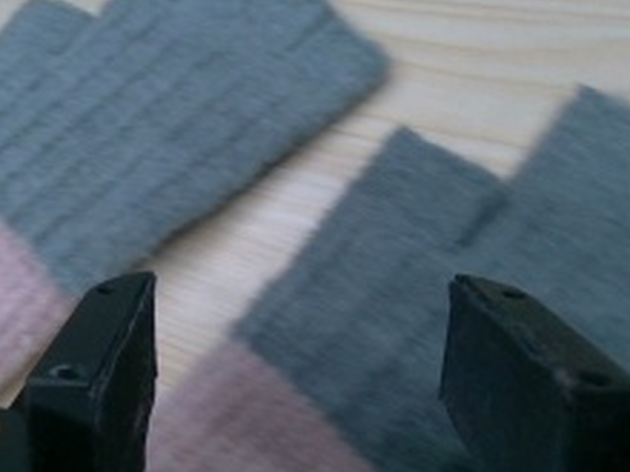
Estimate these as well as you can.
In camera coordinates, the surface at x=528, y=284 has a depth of 132 millimetres.
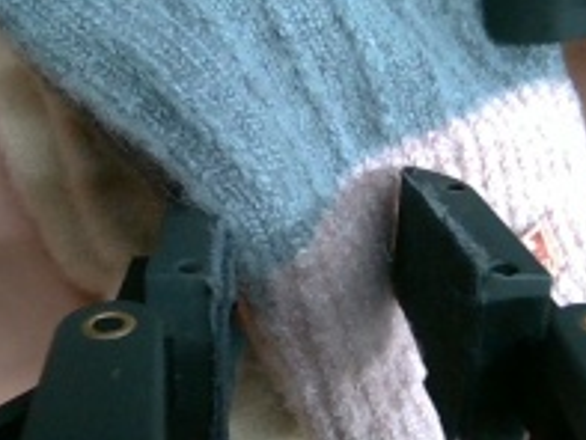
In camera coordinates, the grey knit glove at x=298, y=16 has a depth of 94 millimetres.
